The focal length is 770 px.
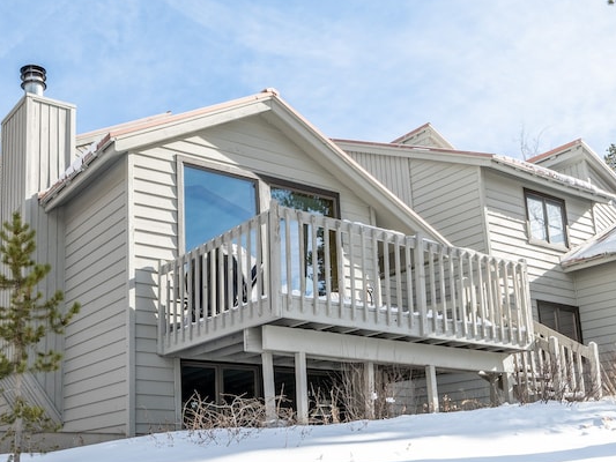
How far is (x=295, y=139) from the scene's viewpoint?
13.1 metres

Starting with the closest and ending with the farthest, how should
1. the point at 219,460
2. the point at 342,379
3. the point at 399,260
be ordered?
the point at 219,460, the point at 399,260, the point at 342,379

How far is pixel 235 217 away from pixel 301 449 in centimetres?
621

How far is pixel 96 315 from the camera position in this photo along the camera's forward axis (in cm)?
1098

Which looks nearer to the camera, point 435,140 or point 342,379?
point 342,379

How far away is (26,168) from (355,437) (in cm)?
789

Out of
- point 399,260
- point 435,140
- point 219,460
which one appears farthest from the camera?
point 435,140

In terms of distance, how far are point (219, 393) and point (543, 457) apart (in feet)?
20.2

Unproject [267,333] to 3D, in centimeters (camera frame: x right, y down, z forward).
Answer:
(-52, 126, 946)

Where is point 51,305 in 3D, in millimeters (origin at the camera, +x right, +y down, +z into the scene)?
(-2895, 847, 8361)

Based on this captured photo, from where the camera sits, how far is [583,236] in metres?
20.1

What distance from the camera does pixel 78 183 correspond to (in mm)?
11157

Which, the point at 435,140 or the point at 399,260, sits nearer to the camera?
the point at 399,260

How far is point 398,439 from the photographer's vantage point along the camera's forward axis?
6567 millimetres

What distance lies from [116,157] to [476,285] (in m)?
5.76

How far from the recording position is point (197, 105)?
459 inches

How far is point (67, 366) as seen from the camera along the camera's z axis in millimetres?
11576

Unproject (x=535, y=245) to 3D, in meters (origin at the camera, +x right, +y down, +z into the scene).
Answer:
(5.07, 0.33, 18.46)

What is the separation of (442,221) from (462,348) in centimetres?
628

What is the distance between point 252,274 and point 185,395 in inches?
83.5

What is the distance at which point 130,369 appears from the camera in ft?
32.7

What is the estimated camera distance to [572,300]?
19.0m

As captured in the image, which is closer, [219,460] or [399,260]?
[219,460]
